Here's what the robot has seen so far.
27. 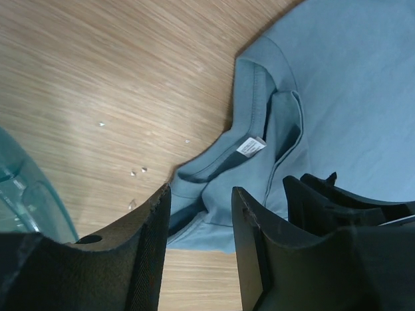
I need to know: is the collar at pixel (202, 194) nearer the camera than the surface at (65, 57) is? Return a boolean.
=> false
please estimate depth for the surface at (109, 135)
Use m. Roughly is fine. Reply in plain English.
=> The depth of the surface at (109, 135) is 0.23 m.
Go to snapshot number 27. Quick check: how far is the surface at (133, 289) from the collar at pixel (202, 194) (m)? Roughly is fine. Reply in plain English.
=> The distance separating the surface at (133, 289) and the collar at pixel (202, 194) is roughly 0.23 m.
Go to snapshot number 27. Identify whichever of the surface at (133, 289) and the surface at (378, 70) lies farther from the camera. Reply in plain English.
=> Ranking the surface at (133, 289) and the surface at (378, 70) by depth, the farther comes out as the surface at (378, 70).
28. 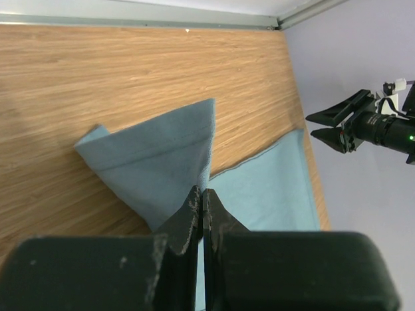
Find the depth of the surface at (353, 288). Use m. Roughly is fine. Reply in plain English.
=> The surface at (353, 288) is at a depth of 0.03 m.
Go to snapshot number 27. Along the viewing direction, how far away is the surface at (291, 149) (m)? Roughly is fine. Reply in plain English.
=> The surface at (291, 149) sits 0.30 m from the camera.
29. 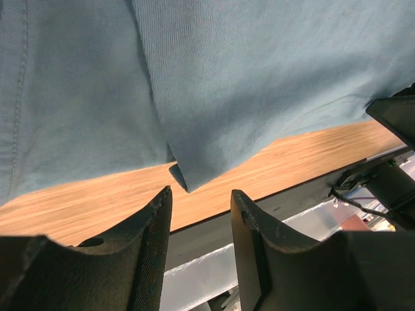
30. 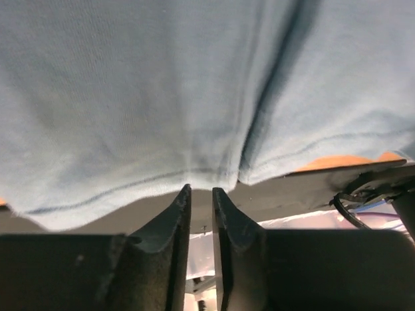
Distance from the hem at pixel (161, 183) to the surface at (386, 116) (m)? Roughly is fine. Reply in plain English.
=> The segment joining the surface at (386, 116) and the hem at pixel (161, 183) has a length of 0.13 m.
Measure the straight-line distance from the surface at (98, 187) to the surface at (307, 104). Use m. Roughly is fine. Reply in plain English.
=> The Euclidean distance from the surface at (98, 187) to the surface at (307, 104) measures 0.11 m.
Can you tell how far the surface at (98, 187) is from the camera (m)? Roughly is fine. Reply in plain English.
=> From the lens, the surface at (98, 187) is about 0.14 m away.
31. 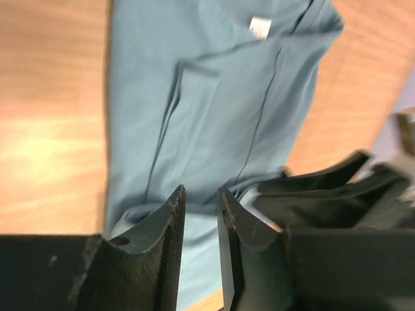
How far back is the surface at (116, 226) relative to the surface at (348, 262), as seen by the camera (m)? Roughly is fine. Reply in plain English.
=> The surface at (116, 226) is farther from the camera than the surface at (348, 262) by 0.21 m.
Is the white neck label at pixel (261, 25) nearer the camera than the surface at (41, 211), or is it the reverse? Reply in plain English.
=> In the comparison between the white neck label at pixel (261, 25) and the surface at (41, 211), the closer to the camera is the surface at (41, 211).
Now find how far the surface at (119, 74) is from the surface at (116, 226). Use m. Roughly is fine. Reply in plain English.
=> The vector from the surface at (116, 226) to the surface at (119, 74) has a length of 0.13 m.
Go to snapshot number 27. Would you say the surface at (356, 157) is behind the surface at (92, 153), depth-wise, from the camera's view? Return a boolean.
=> true
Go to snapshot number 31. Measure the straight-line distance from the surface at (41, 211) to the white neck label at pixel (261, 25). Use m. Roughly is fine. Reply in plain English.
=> The real-world distance between the surface at (41, 211) and the white neck label at pixel (261, 25) is approximately 0.25 m.
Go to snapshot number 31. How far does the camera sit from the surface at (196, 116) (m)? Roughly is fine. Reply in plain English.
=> Judging by eye, the surface at (196, 116) is 0.24 m from the camera.
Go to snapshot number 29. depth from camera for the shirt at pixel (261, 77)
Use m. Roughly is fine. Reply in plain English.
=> The distance between the lens and the shirt at pixel (261, 77) is 0.13 m.
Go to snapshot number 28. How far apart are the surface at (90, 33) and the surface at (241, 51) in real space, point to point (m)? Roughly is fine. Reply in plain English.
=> From the surface at (90, 33) to the surface at (241, 51) it is 0.27 m.
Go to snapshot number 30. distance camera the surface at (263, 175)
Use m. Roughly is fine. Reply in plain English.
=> The depth at the surface at (263, 175) is 0.16 m.
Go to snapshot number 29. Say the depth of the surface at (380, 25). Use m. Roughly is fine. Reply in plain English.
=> The estimated depth of the surface at (380, 25) from the camera is 0.15 m.
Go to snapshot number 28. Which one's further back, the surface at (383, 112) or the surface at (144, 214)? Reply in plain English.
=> Out of the surface at (383, 112) and the surface at (144, 214), the one further from the camera is the surface at (383, 112).
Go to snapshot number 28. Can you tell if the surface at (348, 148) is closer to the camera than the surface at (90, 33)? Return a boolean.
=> false
